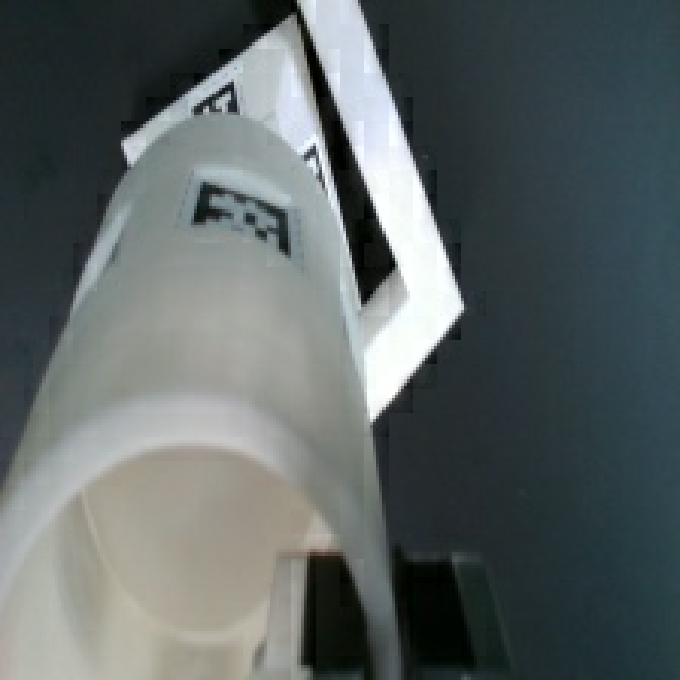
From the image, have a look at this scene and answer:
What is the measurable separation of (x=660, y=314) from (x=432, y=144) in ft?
0.494

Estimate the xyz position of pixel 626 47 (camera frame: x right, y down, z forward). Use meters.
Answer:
(0.147, -0.084, 0.250)

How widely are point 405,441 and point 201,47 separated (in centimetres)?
15.9

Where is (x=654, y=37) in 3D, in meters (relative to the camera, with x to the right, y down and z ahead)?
(0.162, -0.087, 0.251)

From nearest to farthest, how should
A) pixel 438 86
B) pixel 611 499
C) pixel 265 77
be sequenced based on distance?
pixel 265 77
pixel 438 86
pixel 611 499

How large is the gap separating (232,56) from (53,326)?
119mm

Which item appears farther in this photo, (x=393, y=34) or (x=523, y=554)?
(x=523, y=554)

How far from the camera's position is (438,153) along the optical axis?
0.249 m

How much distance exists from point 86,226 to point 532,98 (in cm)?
22.8

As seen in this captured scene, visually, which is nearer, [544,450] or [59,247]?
[59,247]

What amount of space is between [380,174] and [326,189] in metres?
0.028

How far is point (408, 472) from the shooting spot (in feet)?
0.923

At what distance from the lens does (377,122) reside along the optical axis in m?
0.213

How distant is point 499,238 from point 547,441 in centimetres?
8.0

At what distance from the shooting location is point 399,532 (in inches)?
11.34

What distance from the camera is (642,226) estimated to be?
0.269 meters

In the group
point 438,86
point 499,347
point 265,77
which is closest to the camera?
point 265,77

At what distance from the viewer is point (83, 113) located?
22.7cm

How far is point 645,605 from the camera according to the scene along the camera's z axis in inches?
12.53

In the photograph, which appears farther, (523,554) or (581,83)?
(523,554)

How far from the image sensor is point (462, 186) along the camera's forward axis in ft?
0.834

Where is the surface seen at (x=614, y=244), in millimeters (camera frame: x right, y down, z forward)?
(151, -28, 270)

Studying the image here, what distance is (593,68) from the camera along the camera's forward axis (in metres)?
0.250
